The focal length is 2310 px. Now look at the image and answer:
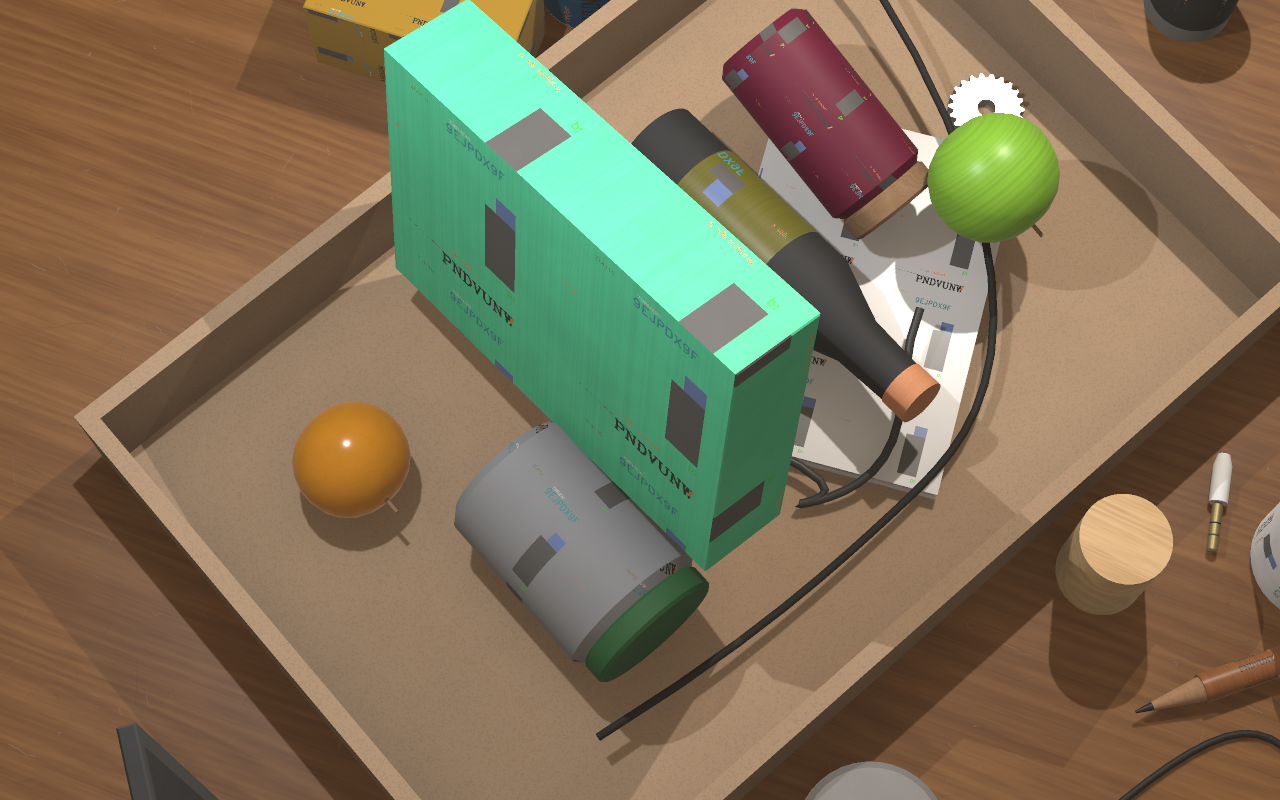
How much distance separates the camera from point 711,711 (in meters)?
1.321

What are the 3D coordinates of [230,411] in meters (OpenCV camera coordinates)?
(-0.244, 0.007, 1.376)

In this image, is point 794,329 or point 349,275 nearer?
point 794,329

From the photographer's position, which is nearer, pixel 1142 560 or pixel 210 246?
pixel 1142 560

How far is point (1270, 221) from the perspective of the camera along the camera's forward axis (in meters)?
1.342

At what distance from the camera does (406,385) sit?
1382 millimetres

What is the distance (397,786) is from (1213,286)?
0.579 meters

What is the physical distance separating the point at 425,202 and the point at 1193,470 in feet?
1.583

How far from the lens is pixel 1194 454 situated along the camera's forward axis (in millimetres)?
1375

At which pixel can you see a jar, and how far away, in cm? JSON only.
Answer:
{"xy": [578, 552], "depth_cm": 125.9}

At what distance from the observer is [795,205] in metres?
1.410

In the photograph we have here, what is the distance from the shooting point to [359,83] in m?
1.448

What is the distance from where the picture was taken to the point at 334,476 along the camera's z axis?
1.299 metres

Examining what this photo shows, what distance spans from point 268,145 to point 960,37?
1.442 ft

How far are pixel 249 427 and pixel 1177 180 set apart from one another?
574 millimetres

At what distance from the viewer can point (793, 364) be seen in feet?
3.733

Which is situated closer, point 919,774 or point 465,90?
point 465,90

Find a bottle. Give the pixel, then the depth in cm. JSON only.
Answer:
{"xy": [789, 257], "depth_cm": 133.0}

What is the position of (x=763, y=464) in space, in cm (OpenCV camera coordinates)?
(6.4, 3.4, 120.2)
